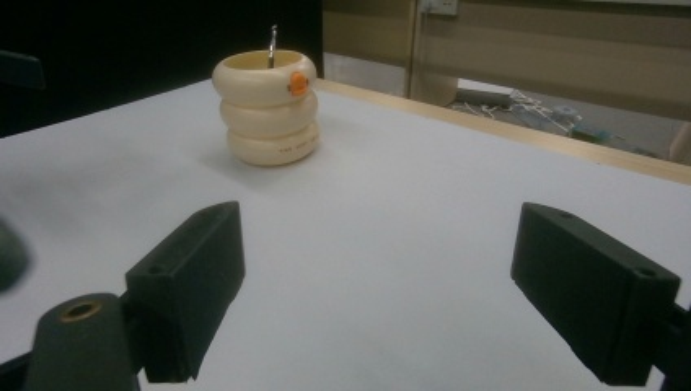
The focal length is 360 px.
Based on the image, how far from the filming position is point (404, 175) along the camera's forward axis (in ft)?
1.18

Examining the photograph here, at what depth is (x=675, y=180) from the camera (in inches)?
14.13

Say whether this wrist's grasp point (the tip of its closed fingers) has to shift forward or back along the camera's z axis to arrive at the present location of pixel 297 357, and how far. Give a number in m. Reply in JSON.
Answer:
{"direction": "forward", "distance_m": 0.089}

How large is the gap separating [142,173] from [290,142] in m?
0.16

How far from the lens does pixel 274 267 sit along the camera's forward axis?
25.9 centimetres

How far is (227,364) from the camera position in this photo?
0.20 meters

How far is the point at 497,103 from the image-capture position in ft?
7.54

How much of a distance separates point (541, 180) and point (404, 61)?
1.65 m

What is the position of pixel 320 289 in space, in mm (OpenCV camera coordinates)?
(-17, 64, 242)

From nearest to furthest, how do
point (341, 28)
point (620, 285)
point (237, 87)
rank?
point (620, 285) → point (237, 87) → point (341, 28)

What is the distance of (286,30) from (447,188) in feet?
3.96

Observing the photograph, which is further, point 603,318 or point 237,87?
point 237,87

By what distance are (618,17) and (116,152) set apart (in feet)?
5.31

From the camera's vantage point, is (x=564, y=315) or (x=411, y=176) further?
(x=411, y=176)

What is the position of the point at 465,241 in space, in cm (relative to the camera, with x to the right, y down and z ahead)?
(9.4, 3.7, 27.7)

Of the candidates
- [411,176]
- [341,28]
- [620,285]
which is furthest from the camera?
[341,28]

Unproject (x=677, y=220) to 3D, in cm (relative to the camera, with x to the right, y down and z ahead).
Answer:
(27.6, 2.1, 29.3)

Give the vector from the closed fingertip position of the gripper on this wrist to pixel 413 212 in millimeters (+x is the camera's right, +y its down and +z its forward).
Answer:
(51, 9, 197)

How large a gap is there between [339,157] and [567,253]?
32.0 cm

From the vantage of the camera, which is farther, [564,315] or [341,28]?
[341,28]

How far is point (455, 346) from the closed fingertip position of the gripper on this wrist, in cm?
13.5

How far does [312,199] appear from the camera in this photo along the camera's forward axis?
12.88 inches

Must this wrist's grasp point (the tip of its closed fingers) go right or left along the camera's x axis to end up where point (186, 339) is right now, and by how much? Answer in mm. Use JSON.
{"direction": "left", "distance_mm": 39}

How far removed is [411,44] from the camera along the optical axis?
1.75m

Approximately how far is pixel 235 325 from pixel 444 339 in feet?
0.42

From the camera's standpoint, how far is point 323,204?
0.32m

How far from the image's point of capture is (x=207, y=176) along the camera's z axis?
36.2cm
